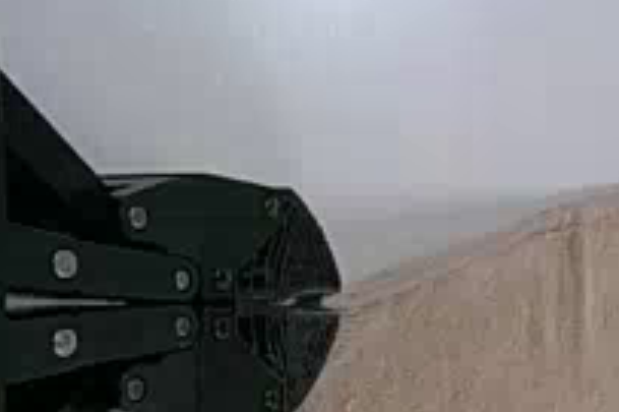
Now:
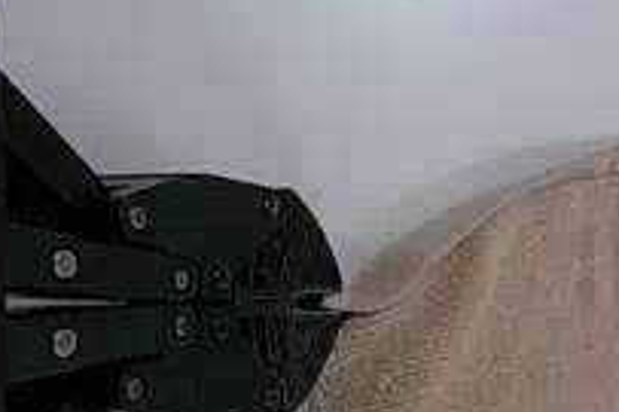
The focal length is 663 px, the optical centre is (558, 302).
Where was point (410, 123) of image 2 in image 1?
[374, 203]
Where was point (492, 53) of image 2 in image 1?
[446, 135]
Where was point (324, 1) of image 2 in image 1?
[299, 98]
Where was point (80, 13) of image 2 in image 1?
[81, 124]
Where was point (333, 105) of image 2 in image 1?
[307, 192]
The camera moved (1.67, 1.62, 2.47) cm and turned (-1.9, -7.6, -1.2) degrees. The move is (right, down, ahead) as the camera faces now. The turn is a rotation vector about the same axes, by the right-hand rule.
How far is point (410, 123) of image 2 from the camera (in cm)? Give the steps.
Match in image 1: (374, 203)
Lens distortion: small
With the camera's turn undone = (374, 203) rotated by (1.9, 7.6, 1.2) degrees = (467, 181)
Disparity in y = 181 - 123 = 58 px
Pixels from centre = 181 - 302 = -121 px
Depth = (focal length * move down - pixels from centre * move ahead) / disparity = (663 * 1.62 - (-121) * 2.47) / 58 = (1074.06 - (-298.87)) / 58 = 1372.93 / 58 = 23.7 cm
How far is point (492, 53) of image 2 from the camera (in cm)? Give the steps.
Match in image 1: (446, 135)
Lens distortion: small
With the camera's turn undone = (446, 135) rotated by (1.9, 7.6, 1.2) degrees = (538, 112)
Disparity in y = 112 - 53 = 59 px
Pixels from centre = 112 - 302 = -190 px
Depth = (focal length * move down - pixels from centre * move ahead) / disparity = (663 * 1.62 - (-190) * 2.47) / 59 = (1074.06 - (-469.3)) / 59 = 1543.36 / 59 = 26.2 cm
